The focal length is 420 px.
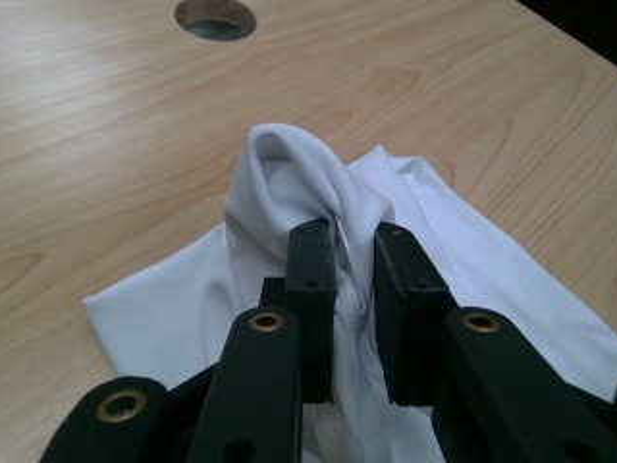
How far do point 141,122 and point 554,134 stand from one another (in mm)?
240

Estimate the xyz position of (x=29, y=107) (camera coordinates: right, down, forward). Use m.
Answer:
(-0.128, -0.057, 0.191)

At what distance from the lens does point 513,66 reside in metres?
0.29

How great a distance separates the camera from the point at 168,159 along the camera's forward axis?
0.623ft

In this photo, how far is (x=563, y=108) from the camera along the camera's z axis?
27.6 centimetres

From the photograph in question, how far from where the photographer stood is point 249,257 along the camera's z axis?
135 mm

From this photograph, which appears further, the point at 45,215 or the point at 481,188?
the point at 481,188

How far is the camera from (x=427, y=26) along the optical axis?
300 millimetres

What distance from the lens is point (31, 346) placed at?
137 millimetres

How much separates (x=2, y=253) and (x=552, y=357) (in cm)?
21.6

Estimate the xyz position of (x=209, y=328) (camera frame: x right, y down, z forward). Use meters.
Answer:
(-0.034, 0.033, 0.142)

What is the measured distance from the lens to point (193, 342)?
13.9cm

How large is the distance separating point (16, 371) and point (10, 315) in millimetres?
20

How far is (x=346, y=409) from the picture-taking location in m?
0.08

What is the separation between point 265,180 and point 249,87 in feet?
0.45

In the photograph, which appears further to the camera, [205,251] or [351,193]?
[205,251]

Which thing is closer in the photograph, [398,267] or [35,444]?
[398,267]
